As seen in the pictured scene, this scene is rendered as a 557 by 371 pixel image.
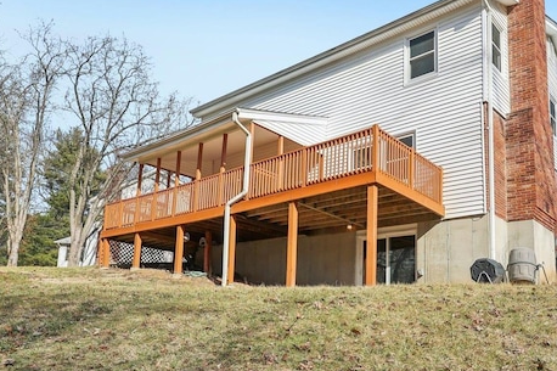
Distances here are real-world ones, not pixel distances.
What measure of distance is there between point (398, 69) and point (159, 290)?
28.5 feet

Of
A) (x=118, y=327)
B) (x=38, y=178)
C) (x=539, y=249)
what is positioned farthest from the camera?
(x=38, y=178)

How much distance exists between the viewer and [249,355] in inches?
311

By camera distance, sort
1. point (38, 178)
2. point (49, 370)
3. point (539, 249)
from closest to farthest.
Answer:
point (49, 370), point (539, 249), point (38, 178)

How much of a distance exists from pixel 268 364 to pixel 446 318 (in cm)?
294

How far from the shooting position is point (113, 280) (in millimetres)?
16195

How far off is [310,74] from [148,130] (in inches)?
500

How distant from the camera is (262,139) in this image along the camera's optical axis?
18153mm

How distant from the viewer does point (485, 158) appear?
1452 cm

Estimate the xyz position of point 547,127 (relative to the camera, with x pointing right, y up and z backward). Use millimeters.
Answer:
(7305, 1582, -16567)

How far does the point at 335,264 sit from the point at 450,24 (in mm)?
7109

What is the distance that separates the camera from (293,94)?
20043 mm

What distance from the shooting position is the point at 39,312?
33.2ft

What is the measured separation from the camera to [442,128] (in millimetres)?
15502

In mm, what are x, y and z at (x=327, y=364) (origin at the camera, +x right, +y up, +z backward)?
(591, -2133, -7497)

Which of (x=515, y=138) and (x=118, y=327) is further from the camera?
(x=515, y=138)

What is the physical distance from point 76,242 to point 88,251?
27.8ft

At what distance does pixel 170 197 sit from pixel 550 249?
1081 centimetres

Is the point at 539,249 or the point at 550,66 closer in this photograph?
the point at 539,249

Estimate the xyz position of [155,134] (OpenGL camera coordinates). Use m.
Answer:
(-5.98, 2.49, -30.21)

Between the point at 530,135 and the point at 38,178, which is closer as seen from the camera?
the point at 530,135

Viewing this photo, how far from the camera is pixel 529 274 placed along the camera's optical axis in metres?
13.7

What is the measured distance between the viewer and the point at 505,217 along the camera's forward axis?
14696mm
